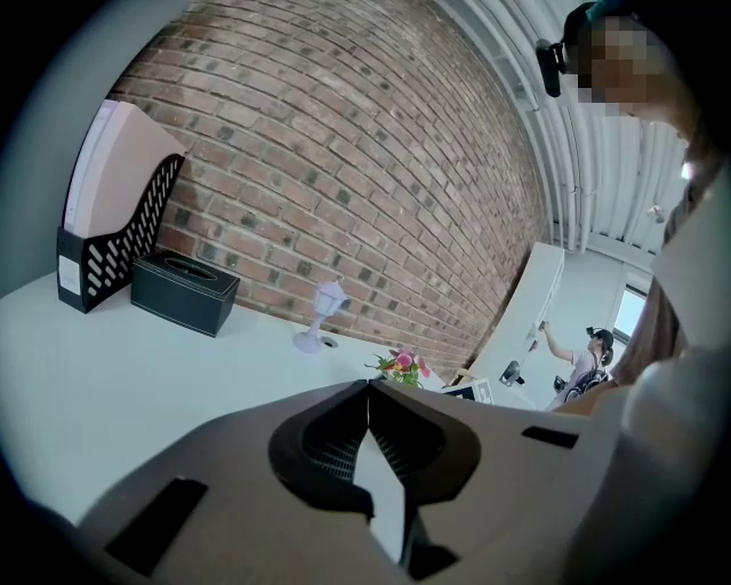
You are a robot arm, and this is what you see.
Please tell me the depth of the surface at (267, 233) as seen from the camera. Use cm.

Looks like 40.8 cm.

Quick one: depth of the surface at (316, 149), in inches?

That's 14.8 in.

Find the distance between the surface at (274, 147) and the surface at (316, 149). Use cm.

Straight line: 11.1 cm.

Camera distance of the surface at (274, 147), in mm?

I'd estimate 332 mm.

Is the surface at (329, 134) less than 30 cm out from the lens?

No.

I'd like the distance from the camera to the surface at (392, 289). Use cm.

The depth is 65.5 cm.

